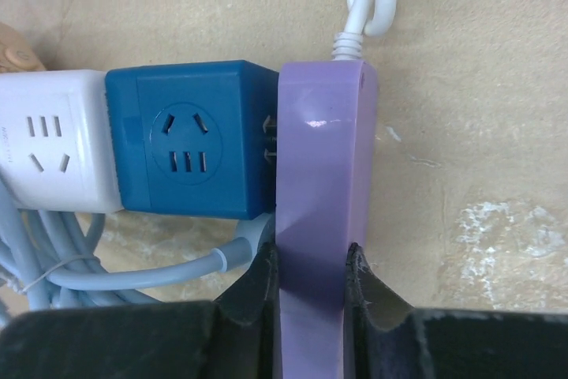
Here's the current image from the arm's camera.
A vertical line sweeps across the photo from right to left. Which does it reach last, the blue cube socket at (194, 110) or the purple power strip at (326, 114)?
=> the blue cube socket
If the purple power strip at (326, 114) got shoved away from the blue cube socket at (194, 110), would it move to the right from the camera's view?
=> yes
